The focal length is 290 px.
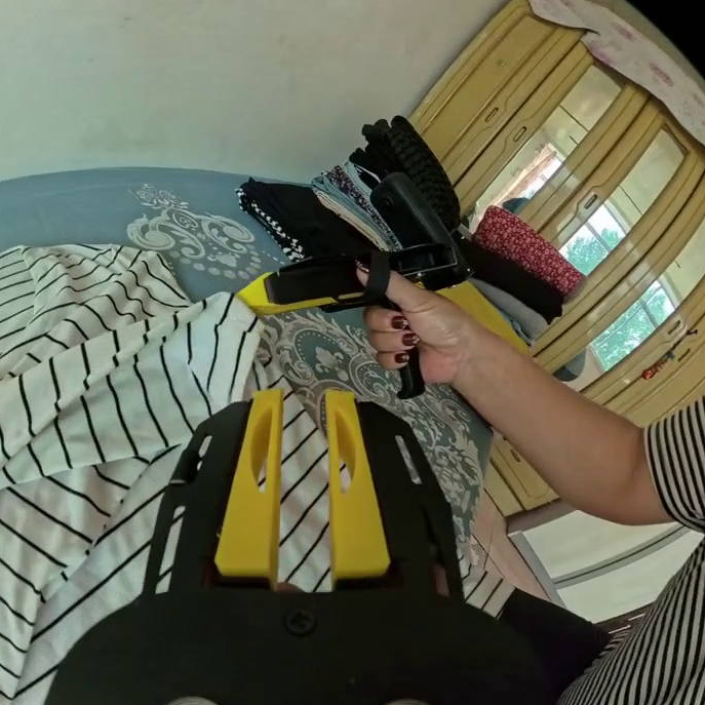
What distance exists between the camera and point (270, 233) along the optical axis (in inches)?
28.63

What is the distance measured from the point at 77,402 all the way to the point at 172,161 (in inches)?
34.70

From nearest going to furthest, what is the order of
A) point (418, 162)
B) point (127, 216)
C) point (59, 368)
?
point (59, 368) → point (127, 216) → point (418, 162)

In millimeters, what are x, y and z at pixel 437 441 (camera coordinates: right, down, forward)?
(172, 169, 543)

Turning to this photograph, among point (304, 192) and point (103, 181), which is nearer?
point (103, 181)

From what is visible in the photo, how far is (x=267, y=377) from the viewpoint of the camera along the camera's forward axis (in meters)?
0.38

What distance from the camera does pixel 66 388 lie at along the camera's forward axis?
7.57 inches

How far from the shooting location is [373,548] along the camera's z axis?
0.06 metres

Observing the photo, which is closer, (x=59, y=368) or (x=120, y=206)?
(x=59, y=368)

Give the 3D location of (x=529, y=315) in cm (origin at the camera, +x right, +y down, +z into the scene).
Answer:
(69.2, -16.4, 104.0)

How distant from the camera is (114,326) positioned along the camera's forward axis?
284mm

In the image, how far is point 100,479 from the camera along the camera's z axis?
0.17m

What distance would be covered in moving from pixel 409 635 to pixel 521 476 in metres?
2.32

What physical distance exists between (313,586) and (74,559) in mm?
230

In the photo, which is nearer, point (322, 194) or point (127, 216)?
point (127, 216)

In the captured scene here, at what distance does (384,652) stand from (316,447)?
0.33 metres

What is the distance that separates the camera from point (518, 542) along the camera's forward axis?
170.0cm

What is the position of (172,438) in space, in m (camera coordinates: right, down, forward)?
(-0.180, 0.083, 0.243)

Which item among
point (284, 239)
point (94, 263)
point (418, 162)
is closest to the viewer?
point (94, 263)

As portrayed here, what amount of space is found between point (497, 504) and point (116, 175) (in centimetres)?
276.0

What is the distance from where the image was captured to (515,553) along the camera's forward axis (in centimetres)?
169.0

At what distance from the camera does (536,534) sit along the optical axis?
1.61 m

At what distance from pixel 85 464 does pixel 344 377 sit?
0.40 metres
